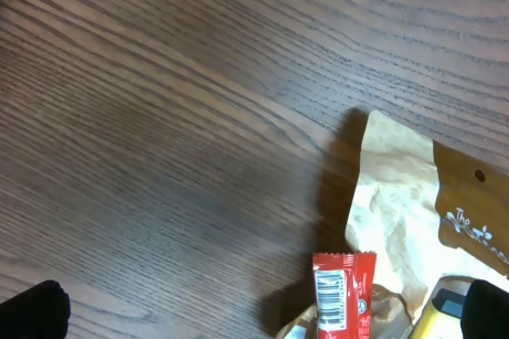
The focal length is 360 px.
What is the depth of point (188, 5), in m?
0.199
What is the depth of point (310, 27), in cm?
20.4
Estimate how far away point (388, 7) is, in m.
0.203
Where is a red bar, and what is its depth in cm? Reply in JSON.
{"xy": [343, 312], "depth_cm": 19.1}
